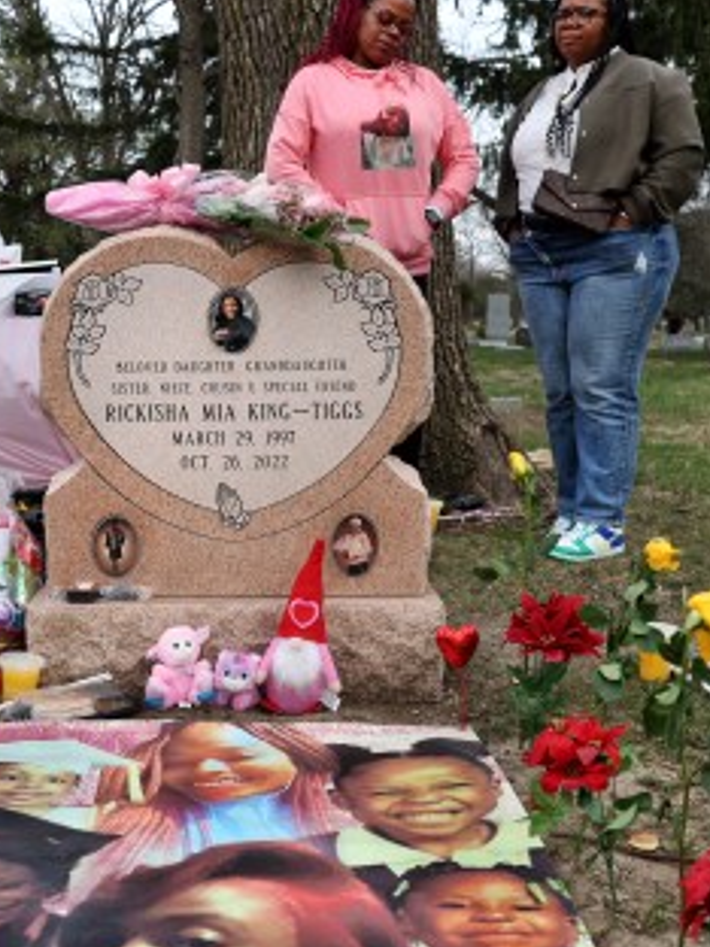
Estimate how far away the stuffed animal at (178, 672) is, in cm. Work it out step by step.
Endpoints: (179, 625), (179, 709)
True size ≈ 22.4 cm
Size in the image = 709 - 625 = 84 px
Focal length ≈ 1320 px
Depth = focal length · true size / size in the image = 1320 · 22.4 / 84 = 352.0 cm
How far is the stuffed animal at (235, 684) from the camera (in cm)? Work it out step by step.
Endpoints: (237, 650), (237, 712)
True size ≈ 16.6 cm
Size in the image = 712 - 650 = 62 px
Depth = focal length · true size / size in the image = 1320 · 16.6 / 62 = 353.4 cm
